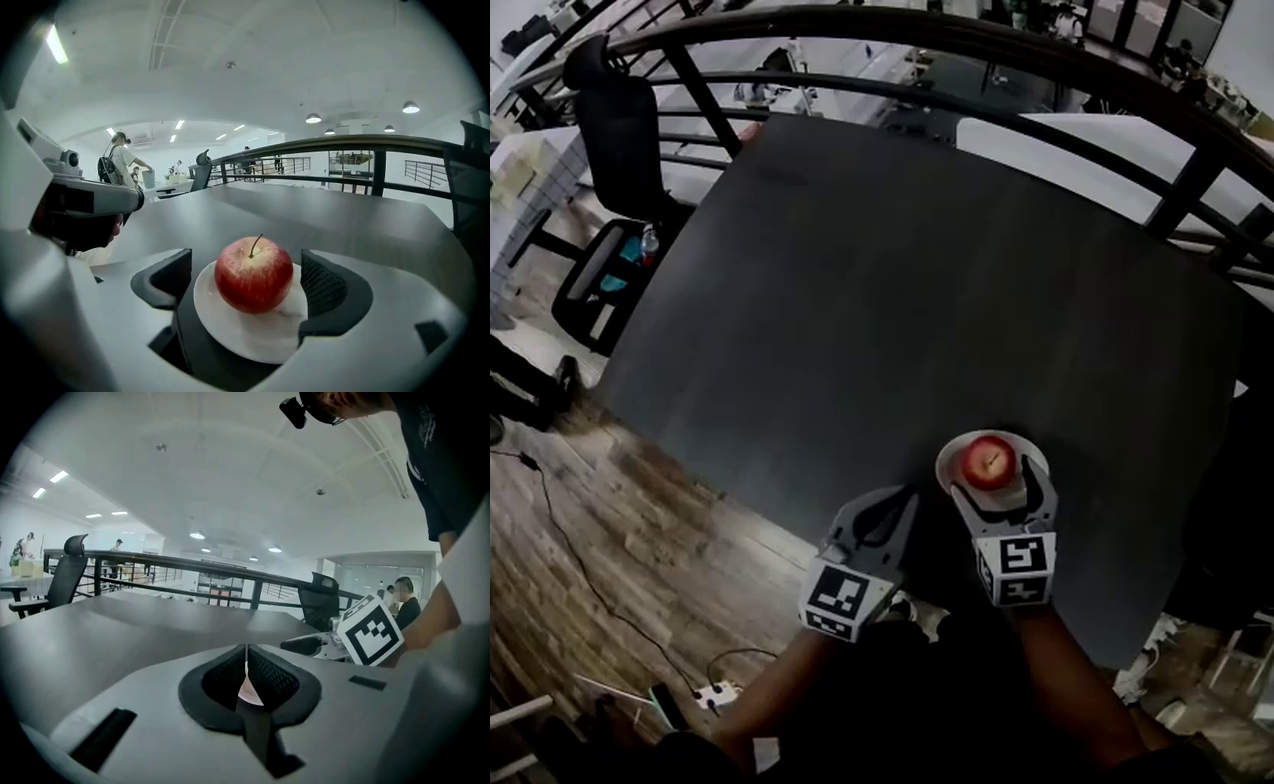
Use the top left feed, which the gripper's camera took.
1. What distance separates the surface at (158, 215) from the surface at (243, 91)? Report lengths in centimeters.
382 cm.
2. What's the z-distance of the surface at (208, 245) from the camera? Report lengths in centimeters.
24 cm.
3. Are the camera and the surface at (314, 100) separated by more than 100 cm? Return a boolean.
True
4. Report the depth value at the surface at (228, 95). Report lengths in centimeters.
254 cm.
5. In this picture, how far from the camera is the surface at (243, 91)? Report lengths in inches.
107 in.
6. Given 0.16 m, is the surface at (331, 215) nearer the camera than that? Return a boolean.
False
